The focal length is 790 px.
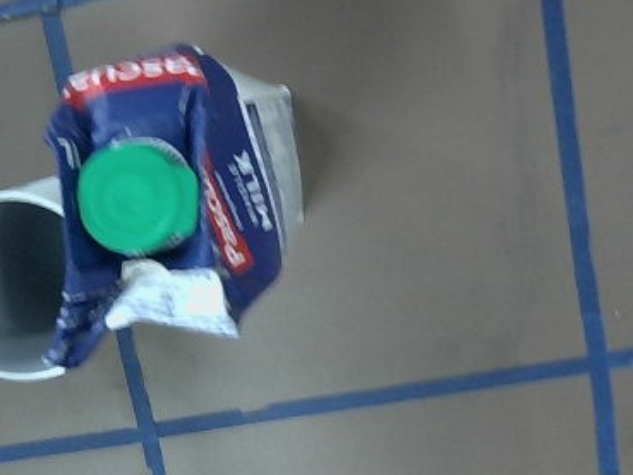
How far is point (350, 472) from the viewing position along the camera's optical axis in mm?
439

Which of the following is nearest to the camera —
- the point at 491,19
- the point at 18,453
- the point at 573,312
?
the point at 491,19

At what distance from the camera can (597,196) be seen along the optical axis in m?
0.40

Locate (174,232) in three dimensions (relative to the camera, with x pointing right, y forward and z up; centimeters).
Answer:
(-4.0, 21.9, 0.1)

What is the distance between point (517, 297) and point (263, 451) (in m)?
0.16

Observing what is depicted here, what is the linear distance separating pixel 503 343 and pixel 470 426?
49 mm

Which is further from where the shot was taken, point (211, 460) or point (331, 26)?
point (211, 460)

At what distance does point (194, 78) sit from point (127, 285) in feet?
0.21

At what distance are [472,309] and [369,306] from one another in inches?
2.09

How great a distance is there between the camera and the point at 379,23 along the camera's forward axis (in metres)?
0.39

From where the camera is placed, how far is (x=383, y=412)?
43.1 cm

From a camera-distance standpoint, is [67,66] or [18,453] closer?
[67,66]

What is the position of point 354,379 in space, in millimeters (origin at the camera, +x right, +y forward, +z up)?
(20, 428, -77)

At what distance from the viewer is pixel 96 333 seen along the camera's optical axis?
0.730 ft

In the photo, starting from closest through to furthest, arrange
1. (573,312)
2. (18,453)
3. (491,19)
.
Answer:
1. (491,19)
2. (573,312)
3. (18,453)

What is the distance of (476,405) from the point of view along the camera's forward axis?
0.43m

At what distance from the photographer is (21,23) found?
395mm

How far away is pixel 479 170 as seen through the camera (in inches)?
15.82

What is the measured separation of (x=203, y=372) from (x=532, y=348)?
175mm

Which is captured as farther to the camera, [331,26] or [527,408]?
[527,408]

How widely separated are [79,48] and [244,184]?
0.568 ft

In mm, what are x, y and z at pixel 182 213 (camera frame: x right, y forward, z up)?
(-37, 218, 7)

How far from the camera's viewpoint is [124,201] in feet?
0.71
